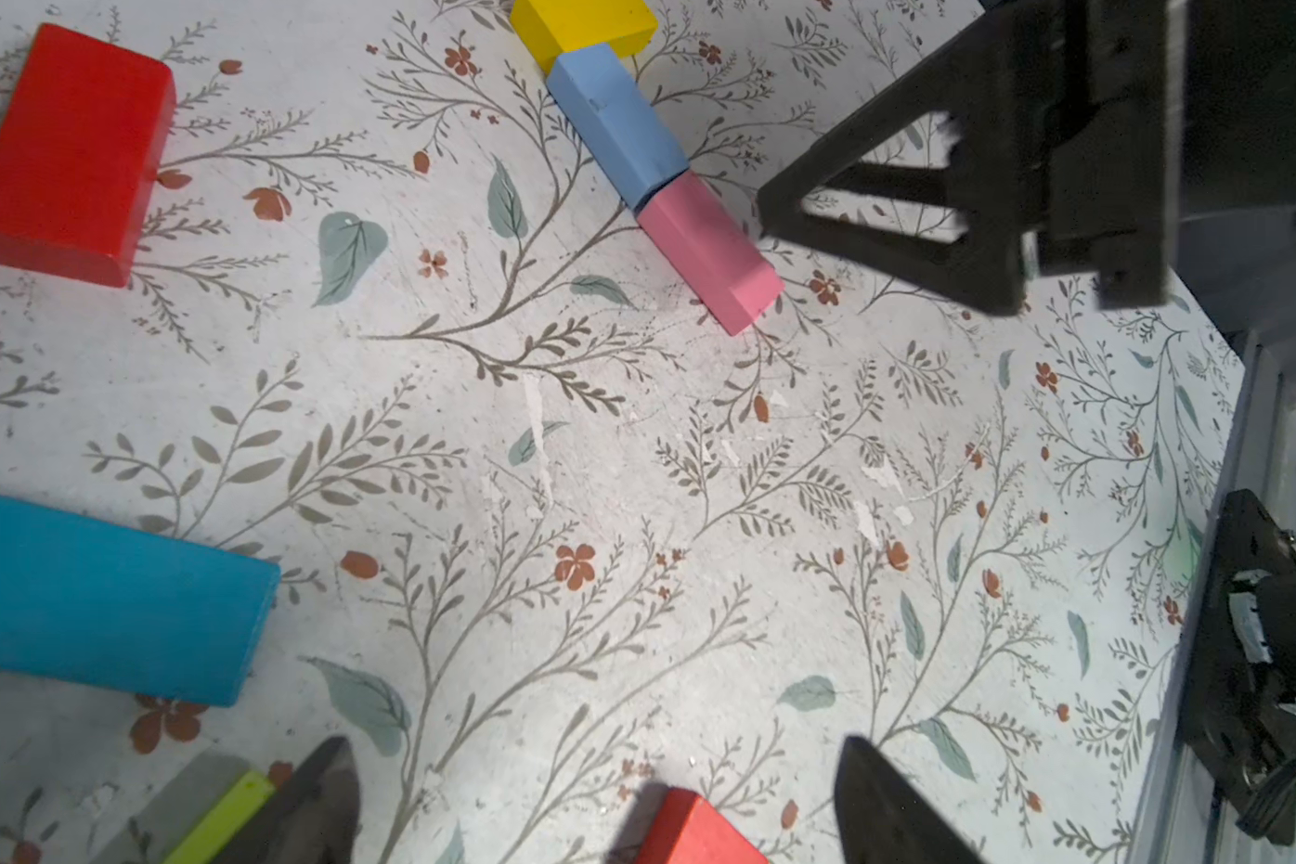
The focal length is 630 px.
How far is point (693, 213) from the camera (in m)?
0.25
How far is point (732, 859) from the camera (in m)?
0.17
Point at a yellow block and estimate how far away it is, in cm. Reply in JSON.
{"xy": [579, 12], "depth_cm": 25.7}
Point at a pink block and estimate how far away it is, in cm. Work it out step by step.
Location: (684, 217)
Edge pixels: (661, 188), (761, 314)
Span in the image = √((761 − 661)² + (314 − 188)²) = 161 px
True span ≈ 6.0 cm
Depth = focal length × true span ÷ span in the image = 630 × 6.0 ÷ 161 = 23.5 cm
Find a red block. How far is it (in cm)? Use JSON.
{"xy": [53, 217], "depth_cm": 14.7}
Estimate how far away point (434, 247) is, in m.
0.21
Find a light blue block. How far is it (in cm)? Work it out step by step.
Location: (591, 85)
Edge pixels: (569, 52), (660, 187)
Span in the image = √((660 − 569)² + (187 − 52)²) = 163 px
True span ≈ 6.2 cm
Depth = focal length × true span ÷ span in the image = 630 × 6.2 ÷ 163 = 24.0 cm
